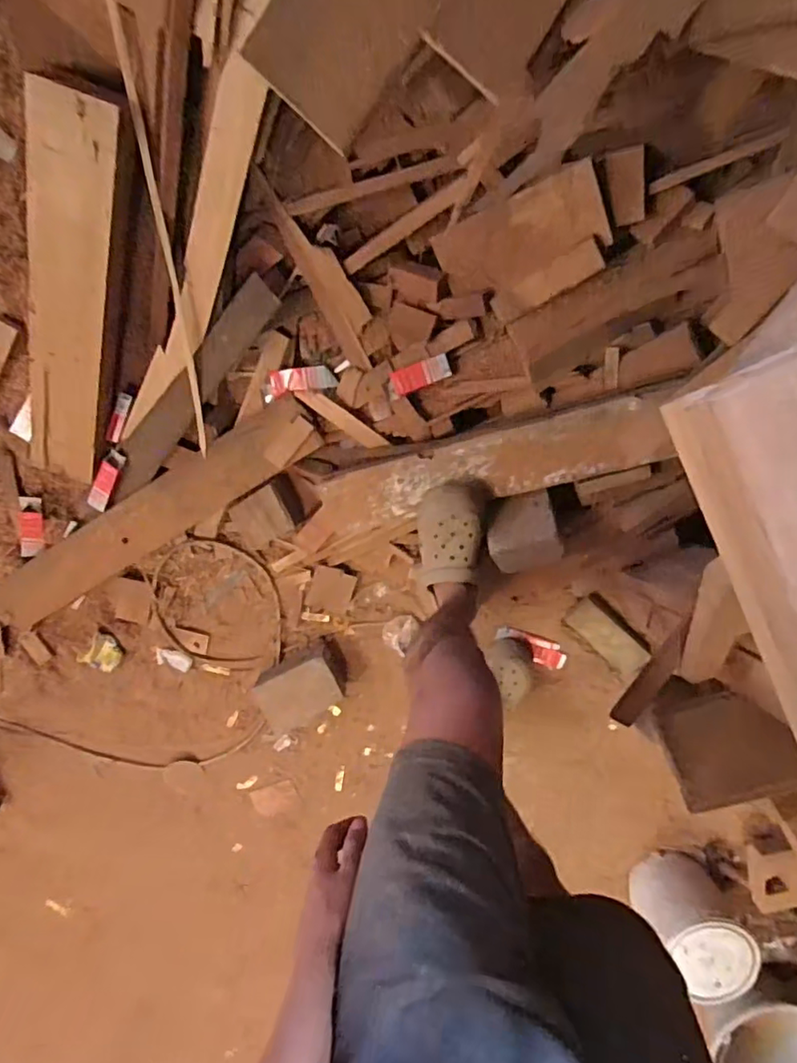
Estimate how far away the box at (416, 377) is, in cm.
100.6
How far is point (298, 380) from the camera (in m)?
1.052
